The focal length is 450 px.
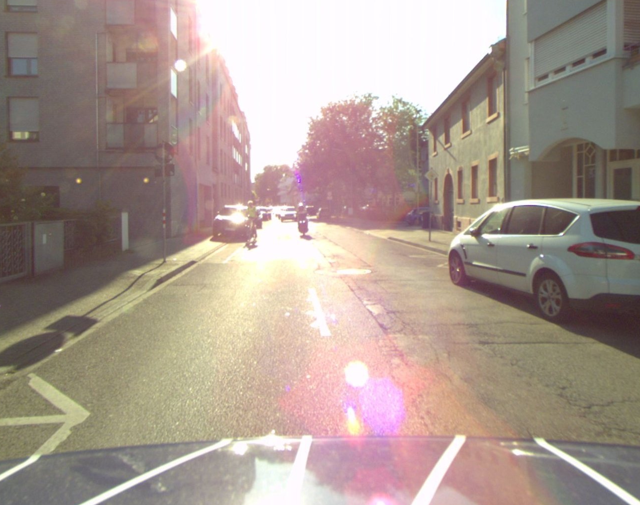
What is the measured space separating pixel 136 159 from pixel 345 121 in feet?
138

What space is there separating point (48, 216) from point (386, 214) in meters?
36.3

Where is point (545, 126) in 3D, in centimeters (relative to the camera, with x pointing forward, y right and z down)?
(1154, 579, -327)

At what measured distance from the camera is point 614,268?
17.2 feet

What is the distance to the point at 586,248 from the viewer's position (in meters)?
5.49

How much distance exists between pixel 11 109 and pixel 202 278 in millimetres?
15496

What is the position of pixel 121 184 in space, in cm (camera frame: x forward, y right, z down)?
(2012, -903, -313)

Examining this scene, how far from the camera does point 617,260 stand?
524 centimetres

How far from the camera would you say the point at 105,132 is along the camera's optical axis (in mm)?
19687

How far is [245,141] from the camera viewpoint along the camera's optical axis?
64871 millimetres

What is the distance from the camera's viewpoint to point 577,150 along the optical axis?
13.1 metres

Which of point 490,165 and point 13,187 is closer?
point 13,187

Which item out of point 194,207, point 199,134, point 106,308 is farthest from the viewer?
point 199,134

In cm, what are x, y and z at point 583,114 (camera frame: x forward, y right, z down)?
(1023, 600, -317)

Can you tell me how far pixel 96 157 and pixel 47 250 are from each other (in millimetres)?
11681

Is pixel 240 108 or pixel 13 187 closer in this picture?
pixel 13 187

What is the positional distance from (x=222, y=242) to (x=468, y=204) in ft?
36.7

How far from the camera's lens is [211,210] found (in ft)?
109

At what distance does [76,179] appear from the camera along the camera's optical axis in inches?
783

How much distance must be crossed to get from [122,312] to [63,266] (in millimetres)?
4000

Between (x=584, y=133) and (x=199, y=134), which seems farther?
(x=199, y=134)

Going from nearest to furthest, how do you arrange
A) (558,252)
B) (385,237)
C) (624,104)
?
(558,252) < (624,104) < (385,237)

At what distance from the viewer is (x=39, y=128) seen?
19.4m
